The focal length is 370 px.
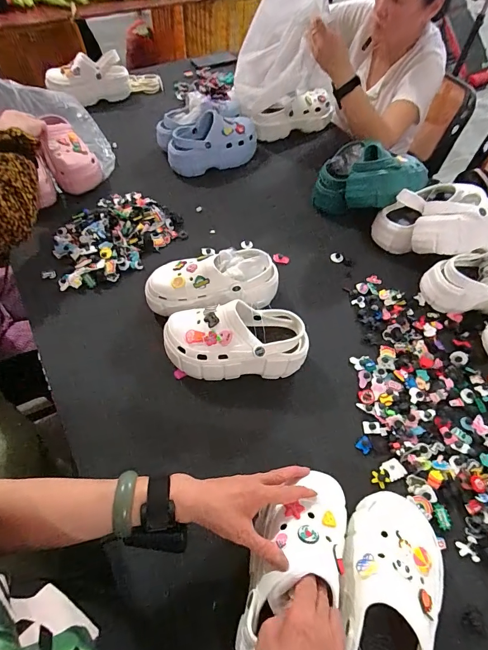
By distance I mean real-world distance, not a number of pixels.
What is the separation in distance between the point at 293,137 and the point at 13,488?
1.112 meters

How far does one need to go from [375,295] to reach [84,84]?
1.150 meters

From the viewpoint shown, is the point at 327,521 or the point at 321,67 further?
the point at 321,67

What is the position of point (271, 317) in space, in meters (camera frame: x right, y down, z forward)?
(0.047, -0.011, 0.629)

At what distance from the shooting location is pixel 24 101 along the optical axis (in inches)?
42.69

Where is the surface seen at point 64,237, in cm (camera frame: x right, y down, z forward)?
(-41.2, -19.8, 83.6)

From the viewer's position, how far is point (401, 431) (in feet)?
1.918

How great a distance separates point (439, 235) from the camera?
701 mm

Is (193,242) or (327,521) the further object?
(193,242)

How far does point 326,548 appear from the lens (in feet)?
1.317

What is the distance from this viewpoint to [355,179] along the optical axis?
799 mm

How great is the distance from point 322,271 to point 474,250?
0.931 feet

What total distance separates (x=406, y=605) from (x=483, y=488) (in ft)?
0.836

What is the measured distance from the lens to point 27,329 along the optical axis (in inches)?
38.81

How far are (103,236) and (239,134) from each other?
0.466 metres

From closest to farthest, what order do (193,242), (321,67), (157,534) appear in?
(157,534)
(193,242)
(321,67)

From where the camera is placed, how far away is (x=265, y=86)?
1.032 m

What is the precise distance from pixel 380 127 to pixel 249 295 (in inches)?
29.67

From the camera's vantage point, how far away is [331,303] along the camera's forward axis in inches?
29.69

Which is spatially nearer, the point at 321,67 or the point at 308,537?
the point at 308,537

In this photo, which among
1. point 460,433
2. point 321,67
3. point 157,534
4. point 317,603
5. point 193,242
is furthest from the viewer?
point 321,67

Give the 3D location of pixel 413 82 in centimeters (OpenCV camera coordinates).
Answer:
(47.1, -66.9, 106.0)

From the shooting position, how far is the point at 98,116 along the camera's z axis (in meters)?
1.149
